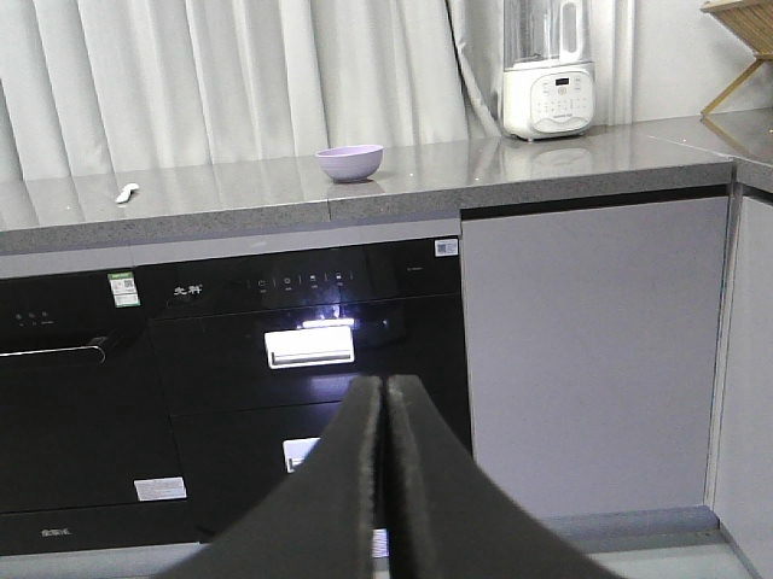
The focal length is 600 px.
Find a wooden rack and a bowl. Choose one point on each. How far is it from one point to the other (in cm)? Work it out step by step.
Wooden rack: at (743, 29), depth ≈ 139.9 cm
Bowl: at (348, 163), depth ≈ 112.2 cm
Offset in the image plane ≈ 96.6 cm
Depth offset = 139.9 − 112.2 = 27.7 cm
Straight-line distance = √(offset in the image plane² + depth offset²) = √(96.6² + 27.7²) = 100.5 cm
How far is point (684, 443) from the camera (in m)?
1.197
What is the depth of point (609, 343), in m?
1.126
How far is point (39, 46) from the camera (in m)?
1.581
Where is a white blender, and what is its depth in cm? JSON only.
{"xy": [546, 72], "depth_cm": 137.1}
